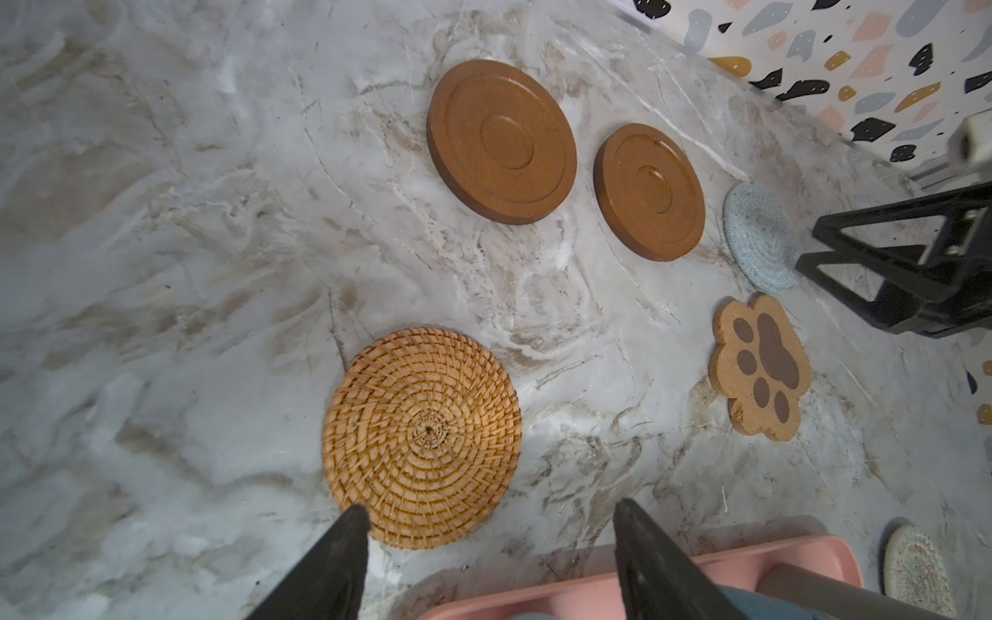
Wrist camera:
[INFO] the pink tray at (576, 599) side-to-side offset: right by 5.0 centimetres
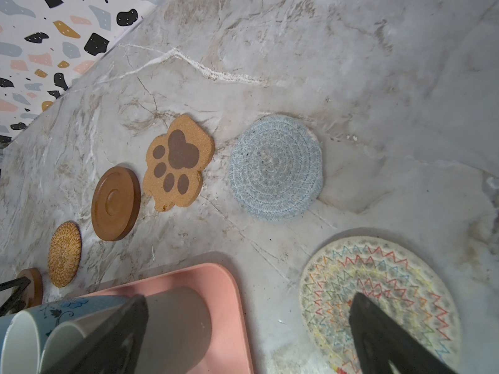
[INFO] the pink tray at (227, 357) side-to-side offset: left by 2.2 centimetres
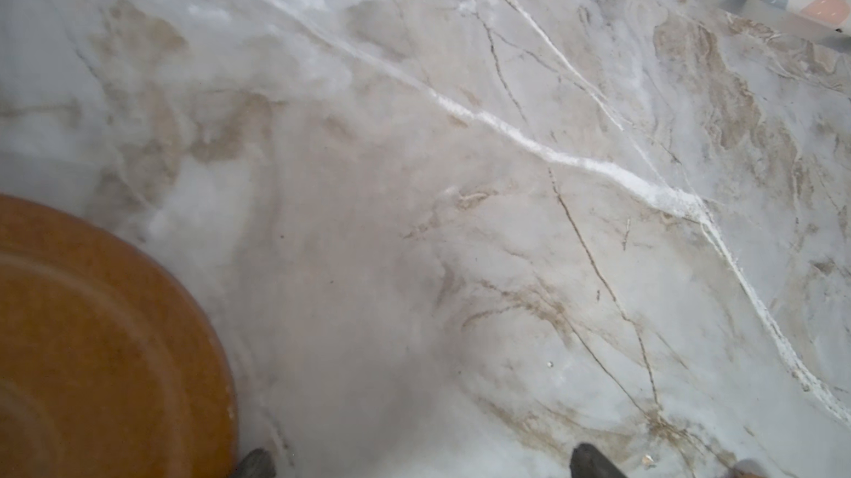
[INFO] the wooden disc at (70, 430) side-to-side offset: left by 7.3 centimetres
